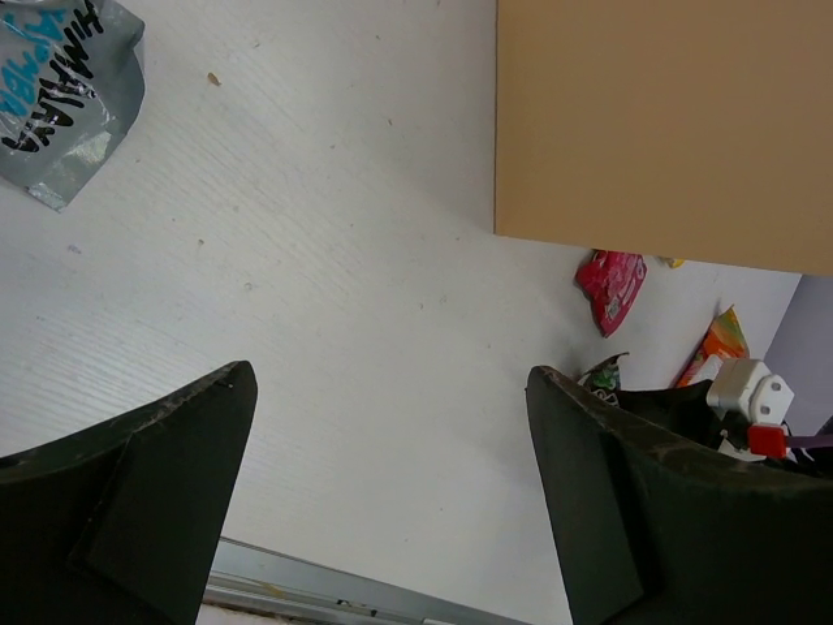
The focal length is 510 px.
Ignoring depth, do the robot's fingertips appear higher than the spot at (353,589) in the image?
yes

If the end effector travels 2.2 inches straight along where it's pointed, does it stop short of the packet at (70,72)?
yes

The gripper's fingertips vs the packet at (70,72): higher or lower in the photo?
lower

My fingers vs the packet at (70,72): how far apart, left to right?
left by 5.3 inches

